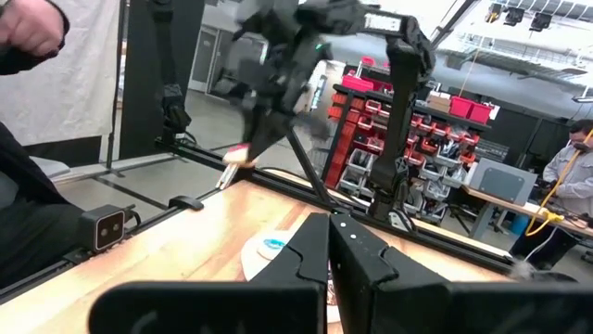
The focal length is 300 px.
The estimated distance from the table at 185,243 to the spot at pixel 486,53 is 427.7 centimetres.
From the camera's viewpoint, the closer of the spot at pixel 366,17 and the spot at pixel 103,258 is the spot at pixel 103,258.
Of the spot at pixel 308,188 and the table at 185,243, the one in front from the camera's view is the table at 185,243.
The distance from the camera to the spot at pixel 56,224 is 50.2 centimetres.
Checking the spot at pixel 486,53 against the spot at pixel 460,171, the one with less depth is the spot at pixel 460,171.
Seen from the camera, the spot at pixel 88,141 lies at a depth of 212.0 centimetres.
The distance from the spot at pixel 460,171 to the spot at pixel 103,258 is 206.8 centimetres.
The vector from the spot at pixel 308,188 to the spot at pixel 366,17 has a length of 43.1 centimetres.
